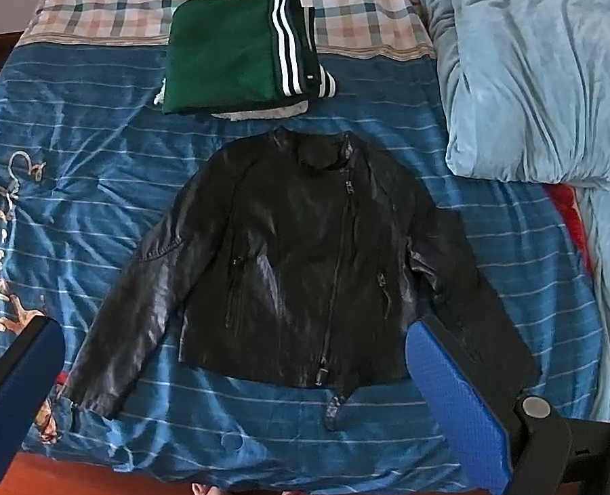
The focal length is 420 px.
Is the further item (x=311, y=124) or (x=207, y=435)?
(x=311, y=124)

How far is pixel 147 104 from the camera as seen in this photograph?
2.247ft

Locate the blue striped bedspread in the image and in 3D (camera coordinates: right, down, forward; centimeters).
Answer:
[68, 210], at (-37.7, -5.2, 59.5)

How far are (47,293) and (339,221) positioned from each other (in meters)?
0.458

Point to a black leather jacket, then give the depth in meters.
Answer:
(299, 258), 0.600 meters

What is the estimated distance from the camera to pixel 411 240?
63.0cm

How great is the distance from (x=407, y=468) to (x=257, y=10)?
74.3cm

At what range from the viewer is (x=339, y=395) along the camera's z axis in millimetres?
519

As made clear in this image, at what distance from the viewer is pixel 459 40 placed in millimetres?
716

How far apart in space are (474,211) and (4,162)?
837 mm

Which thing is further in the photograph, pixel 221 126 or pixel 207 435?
pixel 221 126

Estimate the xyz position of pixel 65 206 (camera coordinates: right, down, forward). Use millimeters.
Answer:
(-386, -60, 597)

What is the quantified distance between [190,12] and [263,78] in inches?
8.30

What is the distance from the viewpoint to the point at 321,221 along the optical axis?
2.068 feet

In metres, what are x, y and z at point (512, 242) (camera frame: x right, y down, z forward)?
(0.363, 0.003, 0.665)

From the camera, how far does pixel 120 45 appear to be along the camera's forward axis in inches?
29.19

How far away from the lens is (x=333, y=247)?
2.019ft

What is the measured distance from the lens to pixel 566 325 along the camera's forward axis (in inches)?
24.13
